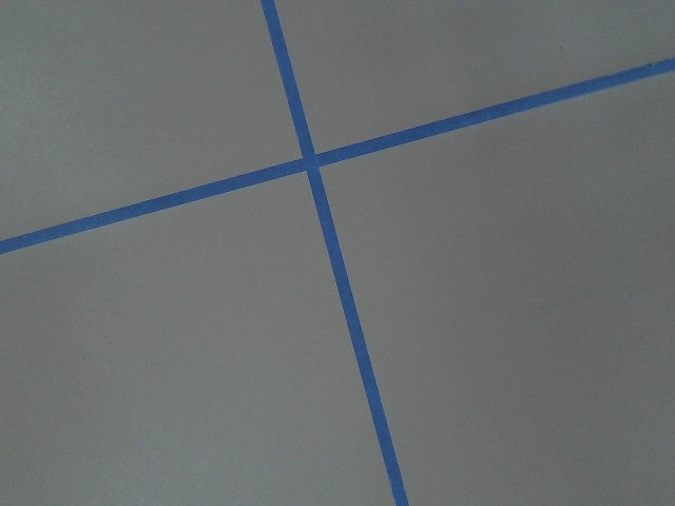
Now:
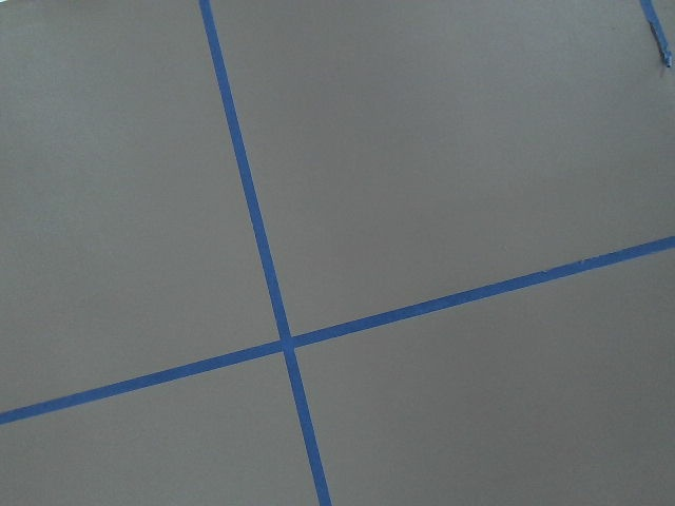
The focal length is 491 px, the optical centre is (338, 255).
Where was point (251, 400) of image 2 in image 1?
[272, 225]
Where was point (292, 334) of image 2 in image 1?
[316, 152]
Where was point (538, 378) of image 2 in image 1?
[594, 198]
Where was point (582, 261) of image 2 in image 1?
[653, 64]
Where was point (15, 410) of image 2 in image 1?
[4, 241]
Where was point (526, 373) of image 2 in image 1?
[582, 192]
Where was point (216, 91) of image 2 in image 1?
out of view
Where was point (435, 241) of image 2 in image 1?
[483, 41]
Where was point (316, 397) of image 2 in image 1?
[345, 222]
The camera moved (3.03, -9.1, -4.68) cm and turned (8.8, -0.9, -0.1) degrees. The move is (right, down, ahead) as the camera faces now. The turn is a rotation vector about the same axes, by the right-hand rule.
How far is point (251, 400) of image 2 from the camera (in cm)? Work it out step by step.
Match in image 1: (272, 225)
Lens distortion: small
With the camera's turn undone = (272, 225) rotated by (-8.8, 0.9, 0.1) degrees = (280, 300)
Disparity in y = 300 − 400 = -100 px
Pixels from centre = 300 − 255 = 45 px
Depth = (focal length × move down − pixels from centre × move ahead) / disparity = (491 × (-9.1) − 45 × (-4.68)) / (-100) = (-4468.1 − (-210.6)) / (-100) = -4257.5 / (-100) = 42.6 cm
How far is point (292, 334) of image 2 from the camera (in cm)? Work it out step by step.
Match in image 1: (316, 152)
Lens distortion: small
With the camera's turn undone = (316, 152) rotated by (-8.8, 0.9, 0.1) degrees = (324, 229)
Disparity in y = 229 − 334 = -105 px
Pixels from centre = 229 − 255 = -26 px
Depth = (focal length × move down − pixels from centre × move ahead) / disparity = (491 × (-9.1) − (-26) × (-4.68)) / (-105) = (-4468.1 − 121.68) / (-105) = -4589.78 / (-105) = 43.7 cm
